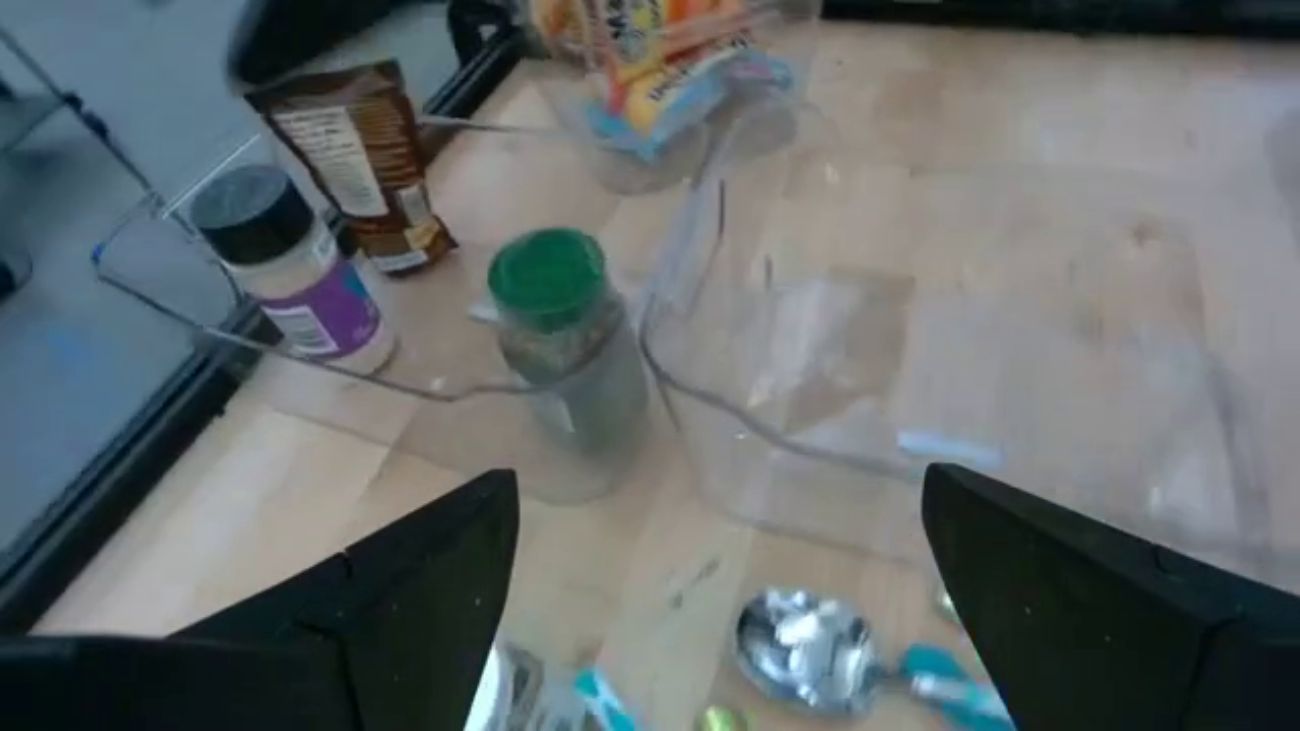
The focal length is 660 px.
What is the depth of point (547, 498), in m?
0.306
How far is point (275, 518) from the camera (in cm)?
31.5
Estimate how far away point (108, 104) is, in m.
2.439
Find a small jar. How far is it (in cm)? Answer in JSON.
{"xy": [254, 220], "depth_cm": 28.1}
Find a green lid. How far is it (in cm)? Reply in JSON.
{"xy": [549, 267], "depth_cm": 24.2}
